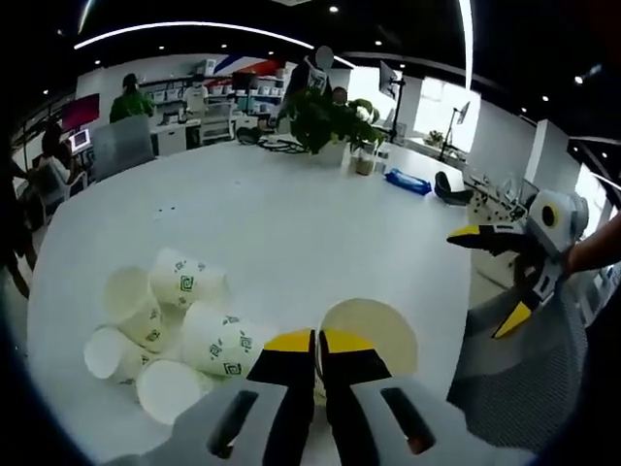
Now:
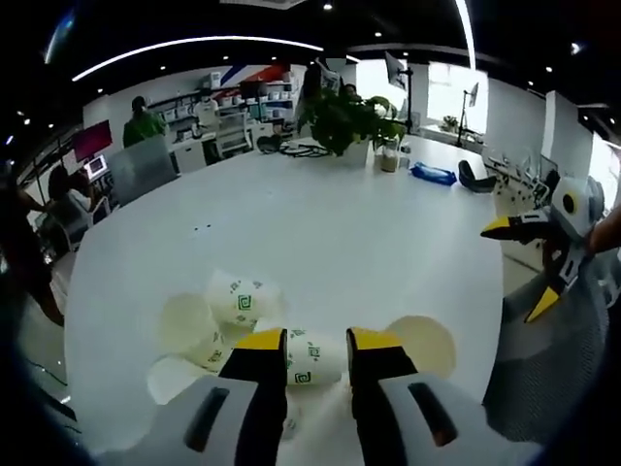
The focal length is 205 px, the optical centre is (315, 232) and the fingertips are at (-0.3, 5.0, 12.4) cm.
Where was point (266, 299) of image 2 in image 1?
[206, 282]
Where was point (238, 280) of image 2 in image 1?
[184, 260]
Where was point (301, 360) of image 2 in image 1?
[230, 349]
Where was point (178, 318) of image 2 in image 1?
[119, 290]
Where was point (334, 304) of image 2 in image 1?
[281, 297]
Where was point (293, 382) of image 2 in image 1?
[224, 373]
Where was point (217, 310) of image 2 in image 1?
[160, 289]
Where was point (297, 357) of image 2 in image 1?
[226, 346]
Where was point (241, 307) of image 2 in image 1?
[182, 288]
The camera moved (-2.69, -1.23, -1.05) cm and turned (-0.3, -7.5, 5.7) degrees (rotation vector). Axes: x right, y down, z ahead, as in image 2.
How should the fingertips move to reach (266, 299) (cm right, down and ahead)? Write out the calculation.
Match in image 1: (206, 282)
Lens distortion: too large to triangulate
Depth by eye ≈ 21.3 cm
Right of the camera ≈ -5.4 cm
Down from the camera ≈ 7.4 cm
From the fingertips = (right, down, depth) - fingertips = (-5.4, 7.4, 21.3) - (-0.3, 5.0, 12.4) = (-5.1, 2.4, 8.9) cm
If I closed now, would that point be between the fingertips? no
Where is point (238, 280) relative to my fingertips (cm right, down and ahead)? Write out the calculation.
Match in image 1: (184, 260)
Lens distortion: too large to triangulate
Depth by eye ≈ 22.5 cm
Right of the camera ≈ -9.1 cm
Down from the camera ≈ 5.6 cm
From the fingertips = (right, down, depth) - fingertips = (-9.1, 5.6, 22.5) - (-0.3, 5.0, 12.4) = (-8.8, 0.6, 10.1) cm
If I closed now, would that point be between the fingertips? no
